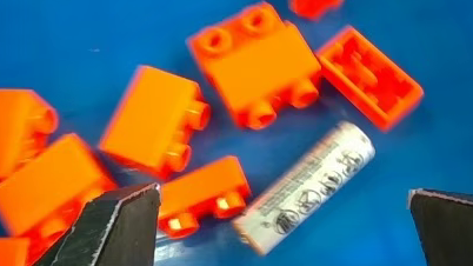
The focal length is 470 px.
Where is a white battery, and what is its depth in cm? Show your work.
Pixel: (345, 150)
Edge pixels: (245, 241), (364, 133)
Size in the image = √((364 - 245)² + (241 - 133)²) = 161 px
Physical size ≈ 5.1 cm
Distance = focal length × physical size / size in the image = 470 × 5.1 / 161 = 14.9 cm
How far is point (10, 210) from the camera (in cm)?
13.5
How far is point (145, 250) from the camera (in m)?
0.093
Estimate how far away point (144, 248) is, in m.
0.091
